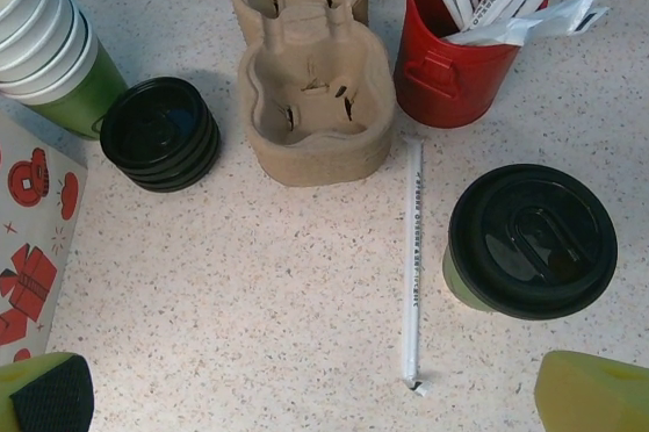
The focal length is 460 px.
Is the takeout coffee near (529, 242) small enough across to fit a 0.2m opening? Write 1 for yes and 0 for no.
1

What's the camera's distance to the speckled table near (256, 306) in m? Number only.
0.367

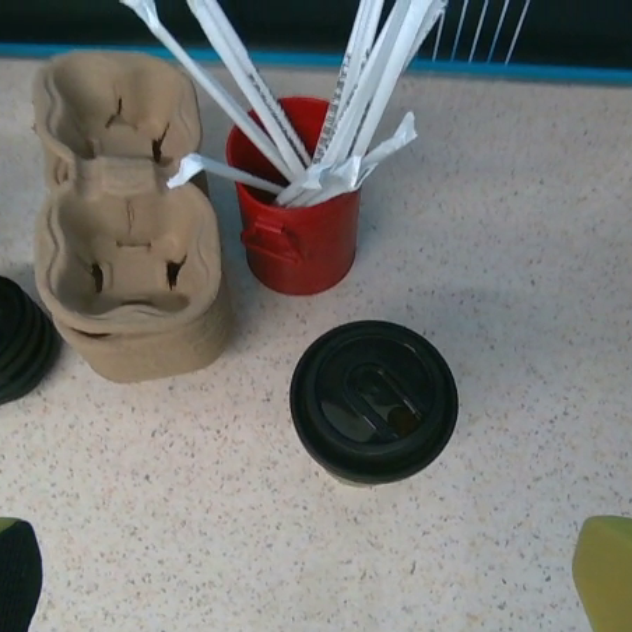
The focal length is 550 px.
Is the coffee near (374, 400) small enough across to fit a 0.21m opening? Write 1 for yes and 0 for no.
1

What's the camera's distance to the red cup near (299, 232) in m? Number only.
0.362

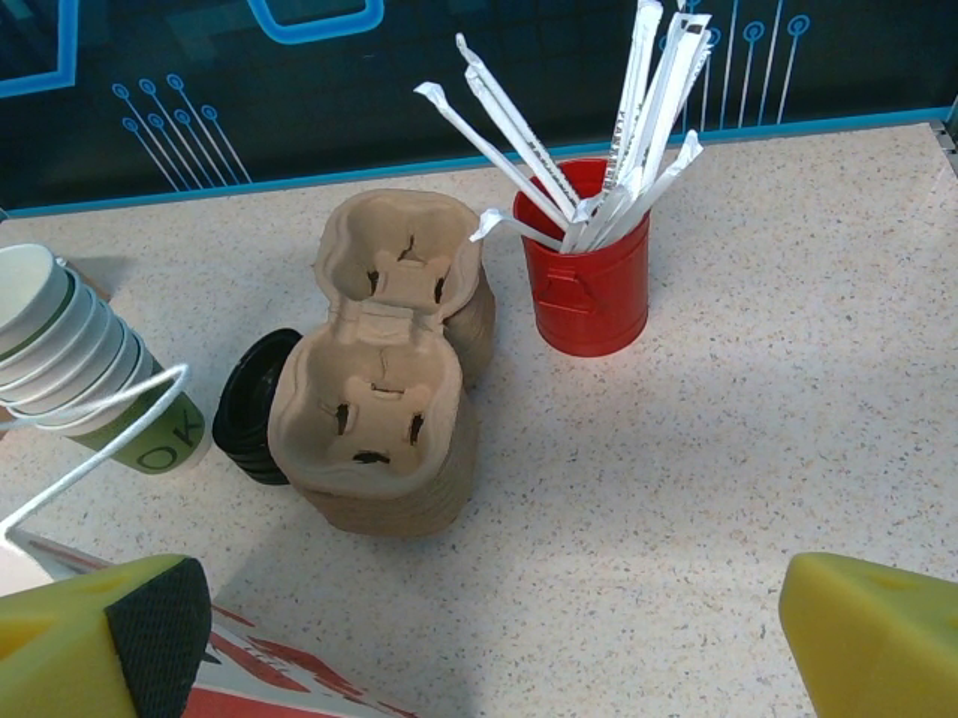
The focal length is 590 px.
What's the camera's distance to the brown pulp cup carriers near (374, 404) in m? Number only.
0.375

